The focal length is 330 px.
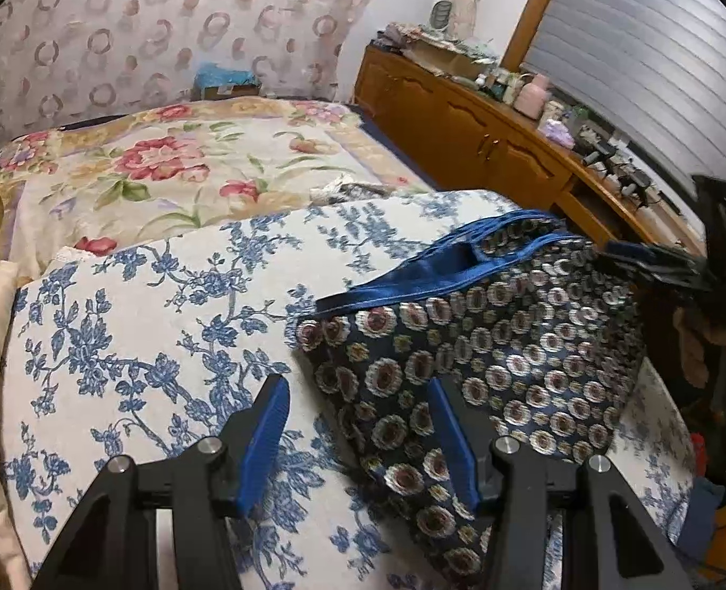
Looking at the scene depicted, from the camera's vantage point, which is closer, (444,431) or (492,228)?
(444,431)

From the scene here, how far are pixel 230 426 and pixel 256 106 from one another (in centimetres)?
124.9

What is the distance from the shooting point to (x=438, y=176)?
1.559 m

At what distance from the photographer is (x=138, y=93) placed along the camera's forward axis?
1179 millimetres

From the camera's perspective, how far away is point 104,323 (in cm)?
15.2

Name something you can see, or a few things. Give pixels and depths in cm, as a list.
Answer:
- blue-flowered white quilt (152,328): 16.2 cm
- navy patterned shorts (471,349): 19.0 cm

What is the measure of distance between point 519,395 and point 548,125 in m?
1.403

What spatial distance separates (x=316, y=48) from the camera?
1503 millimetres

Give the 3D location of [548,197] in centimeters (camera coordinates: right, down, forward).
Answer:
(73.2, -38.6, 110.1)

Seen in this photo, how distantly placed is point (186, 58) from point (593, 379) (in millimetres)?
1978

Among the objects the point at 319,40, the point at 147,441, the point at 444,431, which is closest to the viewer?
the point at 444,431

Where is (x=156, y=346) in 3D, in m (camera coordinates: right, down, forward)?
(-0.116, 0.029, 0.157)

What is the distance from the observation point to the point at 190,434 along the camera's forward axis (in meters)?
0.134

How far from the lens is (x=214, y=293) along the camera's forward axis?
0.627ft

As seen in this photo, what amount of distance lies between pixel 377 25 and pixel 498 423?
2.267 m

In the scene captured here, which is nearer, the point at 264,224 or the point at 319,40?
the point at 264,224

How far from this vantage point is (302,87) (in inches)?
65.73

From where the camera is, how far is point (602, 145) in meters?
1.023
